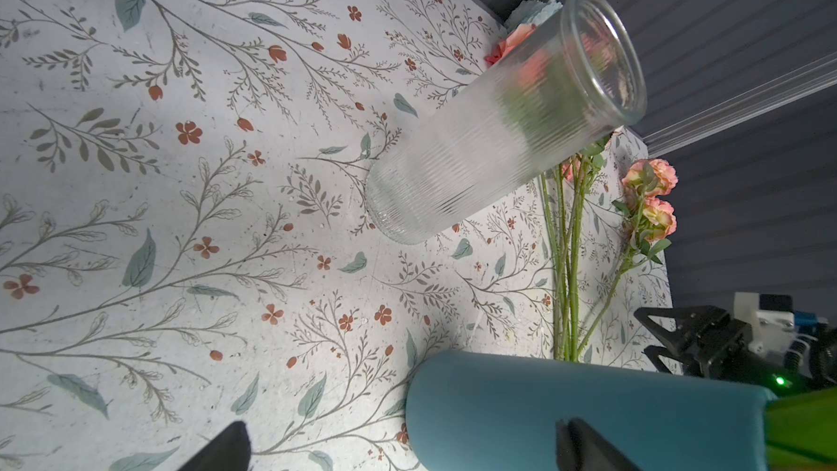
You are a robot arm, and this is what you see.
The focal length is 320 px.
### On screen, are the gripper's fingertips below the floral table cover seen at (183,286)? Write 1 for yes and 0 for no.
1.

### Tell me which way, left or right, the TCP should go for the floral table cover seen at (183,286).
Left for the floral table cover seen at (183,286).

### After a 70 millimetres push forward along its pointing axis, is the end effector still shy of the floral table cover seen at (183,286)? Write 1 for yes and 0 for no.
1

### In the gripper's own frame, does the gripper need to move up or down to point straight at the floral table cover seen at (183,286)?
It's down.

